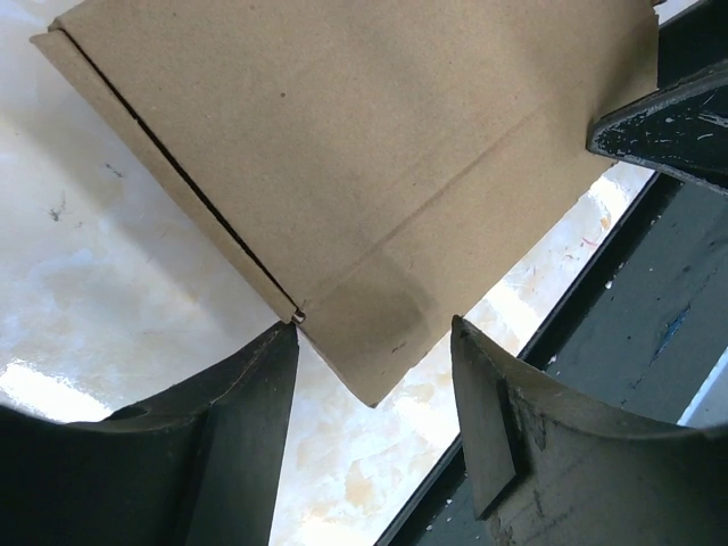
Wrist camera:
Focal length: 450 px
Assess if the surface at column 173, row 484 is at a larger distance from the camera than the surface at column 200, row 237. No
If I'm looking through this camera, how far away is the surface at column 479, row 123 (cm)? 14.3
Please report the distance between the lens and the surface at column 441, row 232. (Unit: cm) 14.6
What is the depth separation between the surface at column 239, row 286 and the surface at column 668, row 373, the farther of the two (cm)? 10.2
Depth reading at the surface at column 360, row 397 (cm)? 14.8
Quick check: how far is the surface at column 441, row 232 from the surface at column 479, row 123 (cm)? 3.7
